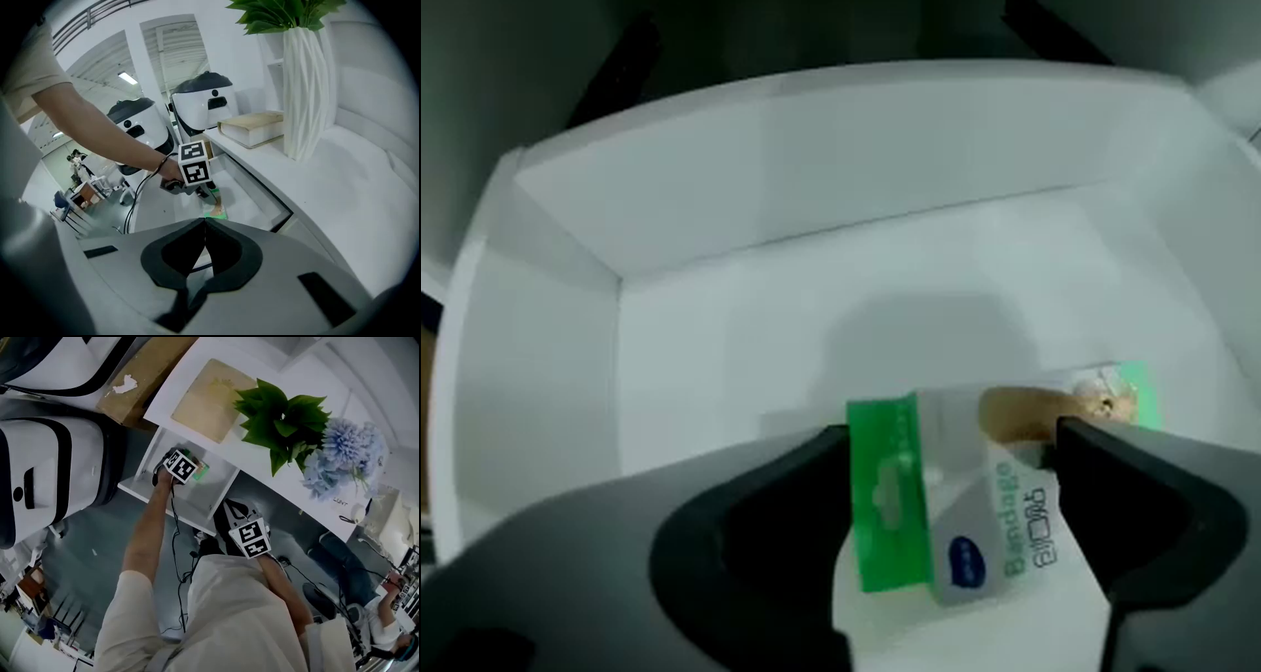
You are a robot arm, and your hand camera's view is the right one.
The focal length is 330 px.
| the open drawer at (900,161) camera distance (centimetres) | 13 |
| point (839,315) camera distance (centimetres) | 13 |
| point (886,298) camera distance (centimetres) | 13 |
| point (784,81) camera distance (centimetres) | 10 |
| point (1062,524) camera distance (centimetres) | 10 |
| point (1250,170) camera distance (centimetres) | 7 |
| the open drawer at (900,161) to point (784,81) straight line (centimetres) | 6 |
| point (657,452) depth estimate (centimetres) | 12 |
